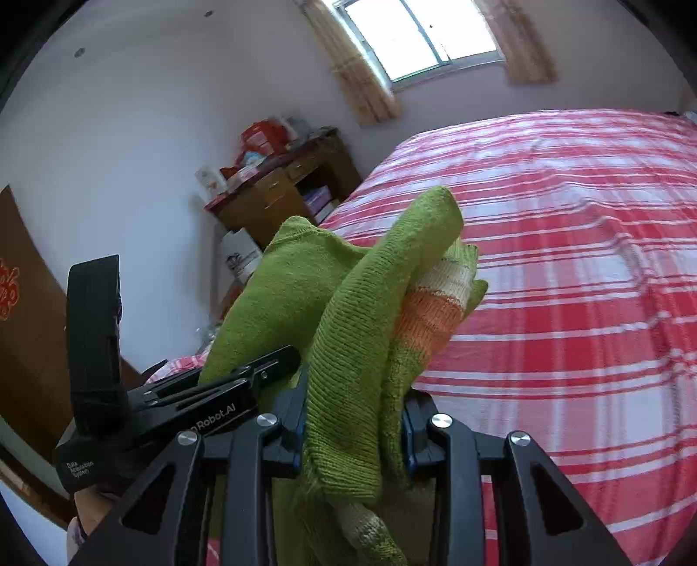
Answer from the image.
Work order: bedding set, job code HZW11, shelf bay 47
Input: Range to the spot at (292, 261)?
Output: around 0.22 m
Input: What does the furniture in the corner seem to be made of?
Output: It seems to be made of brown wood.
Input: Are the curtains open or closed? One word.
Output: Open
Input: What distance separates the spot at (257, 110) from the camera?
Output: around 1.93 m
Input: Where along the depth axis is the bed at (566, 270), counting from the camera?
Output: around 0.21 m
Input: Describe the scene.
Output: A black gripper holds up a bunched green knitted item with orange and cream stripes in a bedroom. Behind it is a bed with a red and white plaid cover. A cluttered wooden desk or cabinet stands in the corner, near a bright window with tan curtains.
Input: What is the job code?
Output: The job code is HZW11.
